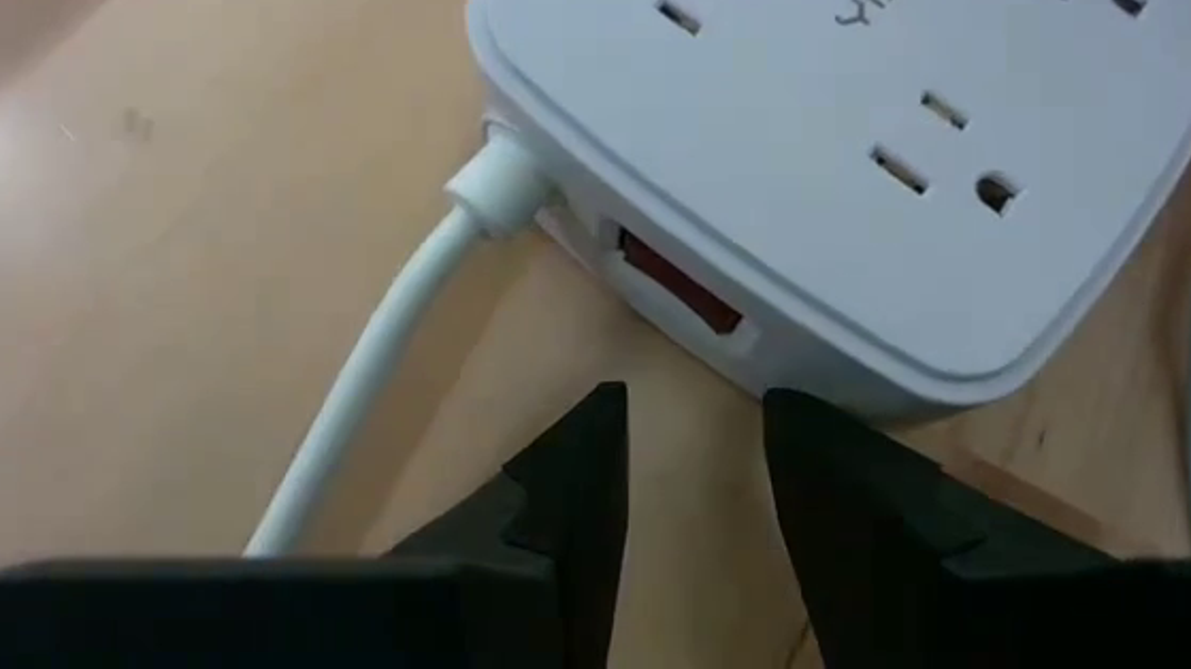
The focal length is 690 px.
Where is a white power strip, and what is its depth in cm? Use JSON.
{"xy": [859, 103], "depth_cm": 9.0}
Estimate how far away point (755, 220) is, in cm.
8.4
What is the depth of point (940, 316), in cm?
8.2
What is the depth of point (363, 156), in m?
0.133
